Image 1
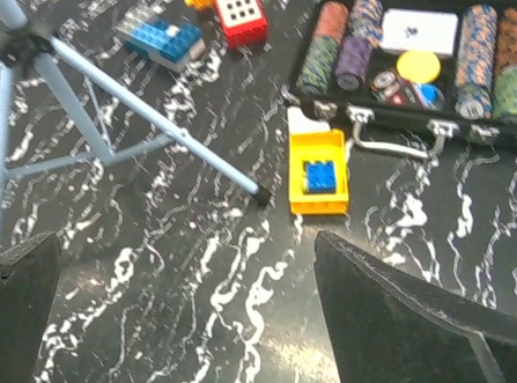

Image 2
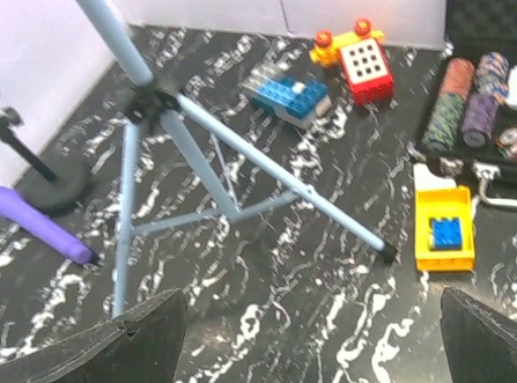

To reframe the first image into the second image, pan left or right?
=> left
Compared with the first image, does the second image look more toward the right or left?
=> left
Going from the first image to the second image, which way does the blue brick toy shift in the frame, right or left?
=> right
